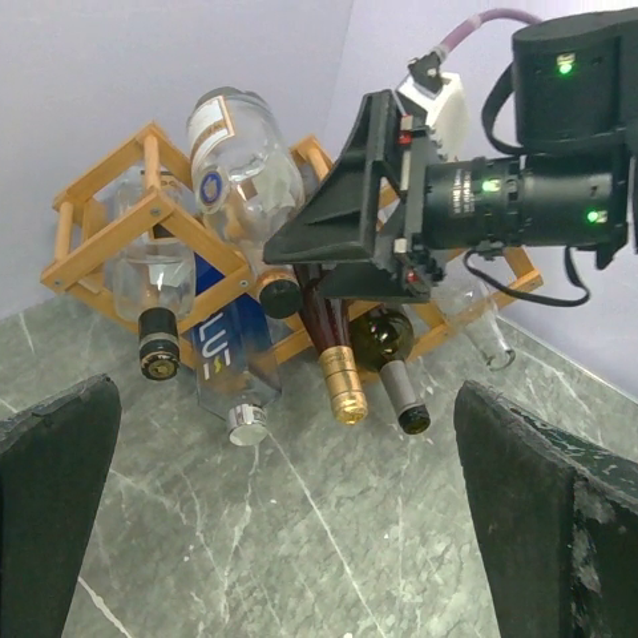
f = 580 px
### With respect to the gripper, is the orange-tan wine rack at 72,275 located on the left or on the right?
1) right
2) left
2)

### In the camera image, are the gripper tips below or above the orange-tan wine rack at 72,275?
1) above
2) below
2)

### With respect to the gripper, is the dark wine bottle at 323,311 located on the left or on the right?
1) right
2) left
1)

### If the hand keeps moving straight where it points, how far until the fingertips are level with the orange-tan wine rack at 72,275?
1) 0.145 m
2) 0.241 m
2)

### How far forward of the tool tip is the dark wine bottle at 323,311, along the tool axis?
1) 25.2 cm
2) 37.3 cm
1)

